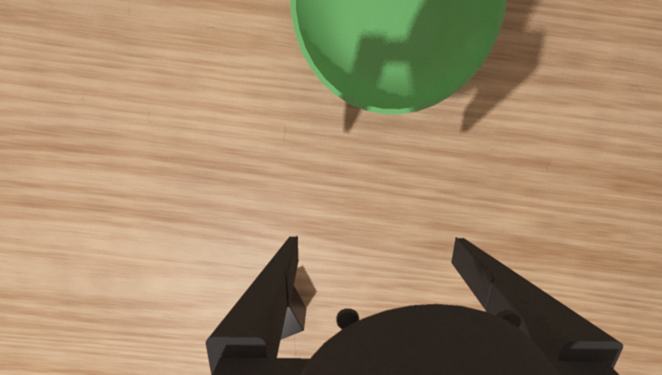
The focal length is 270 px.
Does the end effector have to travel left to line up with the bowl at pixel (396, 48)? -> no
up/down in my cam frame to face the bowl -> up
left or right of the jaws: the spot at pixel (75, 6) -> left
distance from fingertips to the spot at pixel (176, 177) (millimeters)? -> ~154 millimetres
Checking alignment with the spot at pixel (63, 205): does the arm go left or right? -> left
